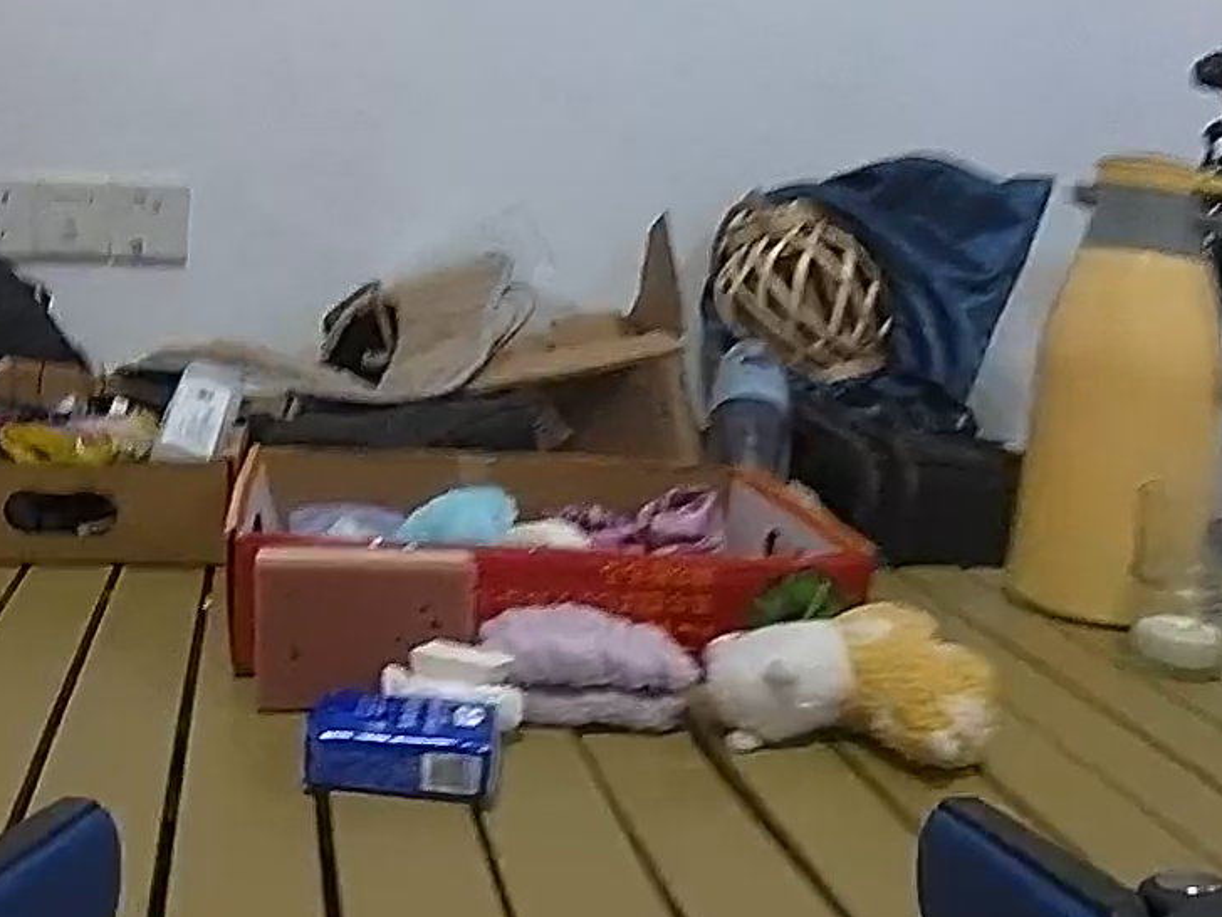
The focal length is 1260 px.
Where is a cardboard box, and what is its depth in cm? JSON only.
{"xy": [59, 511], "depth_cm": 72.8}
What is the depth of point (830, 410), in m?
1.020
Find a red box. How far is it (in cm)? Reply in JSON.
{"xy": [667, 585], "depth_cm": 60.3}
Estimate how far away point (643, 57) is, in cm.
131.7
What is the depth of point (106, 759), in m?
0.488
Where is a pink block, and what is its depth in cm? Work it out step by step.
Pixel: (360, 608)
Edges: (254, 628), (475, 628)
Size in pixels = 475 − 254 = 221 px
True size ≈ 9.8 cm
Distance from the camera = focal length × true size ÷ size in pixels = 1260 × 9.8 ÷ 221 = 55.9 cm
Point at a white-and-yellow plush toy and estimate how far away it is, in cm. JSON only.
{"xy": [850, 689], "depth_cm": 54.3}
